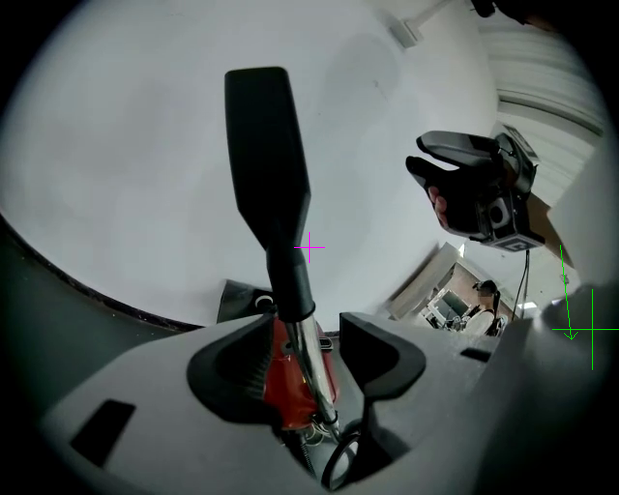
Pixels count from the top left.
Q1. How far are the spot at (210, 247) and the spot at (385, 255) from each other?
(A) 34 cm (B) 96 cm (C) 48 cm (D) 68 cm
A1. D

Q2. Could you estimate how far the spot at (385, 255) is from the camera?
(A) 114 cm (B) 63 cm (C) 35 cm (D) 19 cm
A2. B

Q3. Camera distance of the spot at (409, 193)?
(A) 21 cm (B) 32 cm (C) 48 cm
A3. C

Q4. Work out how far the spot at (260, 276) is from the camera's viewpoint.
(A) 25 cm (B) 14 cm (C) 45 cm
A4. C

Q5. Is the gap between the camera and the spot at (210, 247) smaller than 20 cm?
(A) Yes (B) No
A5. B

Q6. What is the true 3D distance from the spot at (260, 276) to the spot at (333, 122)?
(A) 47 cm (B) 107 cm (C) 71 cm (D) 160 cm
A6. A

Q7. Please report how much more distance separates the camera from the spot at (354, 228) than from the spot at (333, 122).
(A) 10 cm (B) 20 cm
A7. B

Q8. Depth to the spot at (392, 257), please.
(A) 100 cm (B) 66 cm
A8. B

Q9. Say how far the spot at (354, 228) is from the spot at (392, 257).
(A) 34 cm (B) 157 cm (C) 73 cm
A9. A

